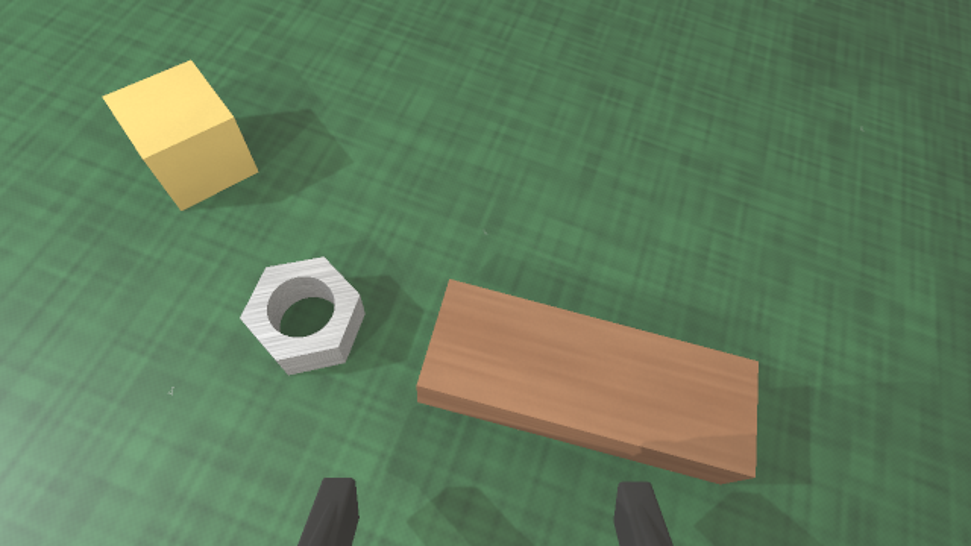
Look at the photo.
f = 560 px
Q: For the cube near [184, 134], what's the left/right correction for the gripper, in mm? Answer in a sentence.
A: The lateral move that lines the hand up with the cube near [184, 134] is 100 millimetres to the left.
Q: How far are you from the block near [592, 384]? Measure from the fingertips. Measure in mm. Answer in a sentence.
A: Distance from the claw tips to the block near [592, 384] is estimated at 47 millimetres.
Q: Please estimate the fingertips' distance from the nut near [296, 288]. Measure in mm. Answer in a sentence.
A: Measured from the fingertips, the nut near [296, 288] is 93 millimetres away.
